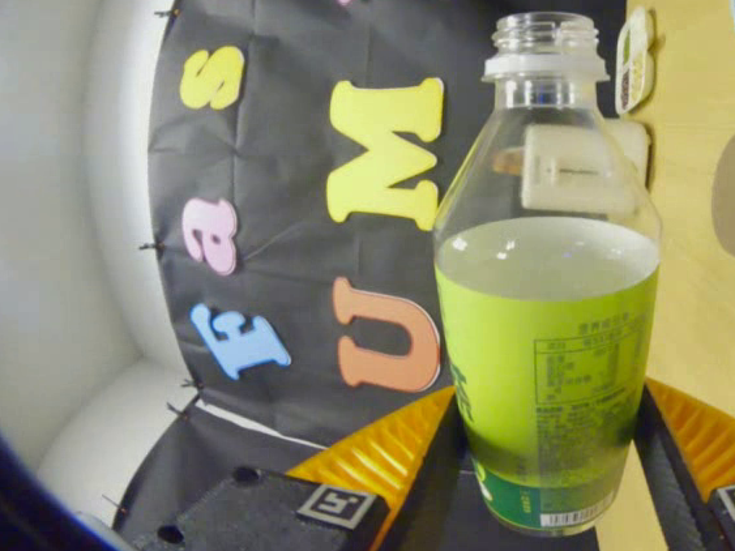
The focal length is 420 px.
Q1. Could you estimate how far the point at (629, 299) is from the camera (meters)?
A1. 0.083 m.

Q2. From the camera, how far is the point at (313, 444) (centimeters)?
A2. 110.2 cm.

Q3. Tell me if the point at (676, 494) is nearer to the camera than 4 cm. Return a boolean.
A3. False

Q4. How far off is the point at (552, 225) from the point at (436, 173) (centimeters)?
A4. 73.9 cm.

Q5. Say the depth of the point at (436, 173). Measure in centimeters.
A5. 78.7 cm.

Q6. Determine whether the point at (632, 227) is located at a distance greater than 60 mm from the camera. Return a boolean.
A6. True

